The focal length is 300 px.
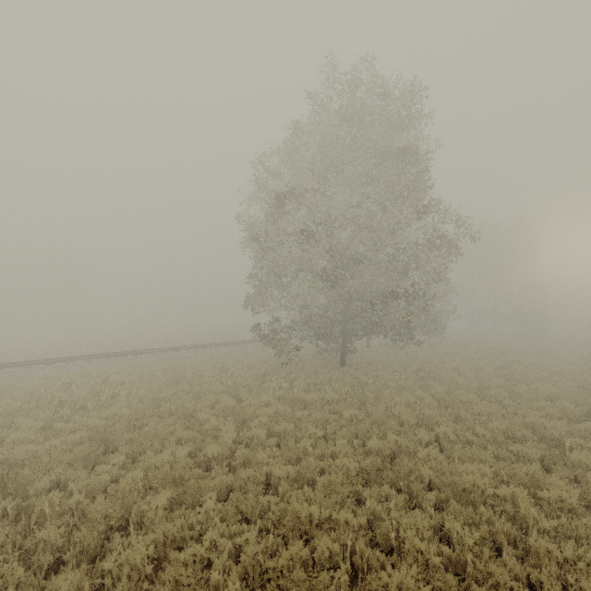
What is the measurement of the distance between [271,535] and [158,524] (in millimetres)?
1900

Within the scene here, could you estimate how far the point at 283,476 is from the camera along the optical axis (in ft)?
22.3

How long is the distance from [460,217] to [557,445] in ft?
41.7

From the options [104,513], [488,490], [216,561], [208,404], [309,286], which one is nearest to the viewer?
[216,561]

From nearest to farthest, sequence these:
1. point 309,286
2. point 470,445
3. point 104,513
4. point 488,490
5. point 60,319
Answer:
point 104,513
point 488,490
point 470,445
point 309,286
point 60,319

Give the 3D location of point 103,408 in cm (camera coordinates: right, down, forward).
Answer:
(-715, 422, 1103)

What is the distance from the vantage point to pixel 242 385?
1476 cm

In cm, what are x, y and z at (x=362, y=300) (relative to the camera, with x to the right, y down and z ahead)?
(481, 36, 2122)

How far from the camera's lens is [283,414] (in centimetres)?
1084

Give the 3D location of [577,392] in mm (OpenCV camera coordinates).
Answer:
(13463, 4649, 14102)

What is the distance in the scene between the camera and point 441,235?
17938mm

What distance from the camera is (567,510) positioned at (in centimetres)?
612

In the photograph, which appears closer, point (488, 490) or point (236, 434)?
point (488, 490)

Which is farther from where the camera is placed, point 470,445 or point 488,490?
point 470,445

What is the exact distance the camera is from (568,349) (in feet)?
94.0

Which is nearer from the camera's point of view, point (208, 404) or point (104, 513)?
point (104, 513)

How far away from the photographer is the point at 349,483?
6.99m
